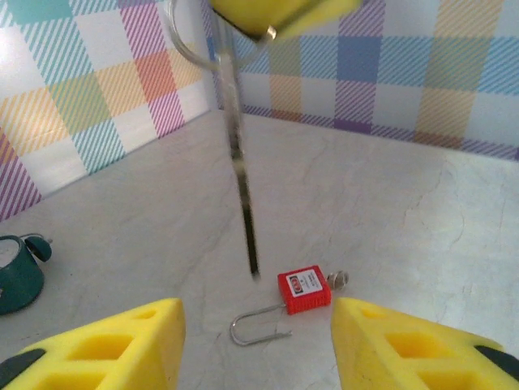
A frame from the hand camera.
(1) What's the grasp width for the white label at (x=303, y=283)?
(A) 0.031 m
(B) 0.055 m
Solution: A
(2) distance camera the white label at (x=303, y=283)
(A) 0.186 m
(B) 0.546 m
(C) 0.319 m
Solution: C
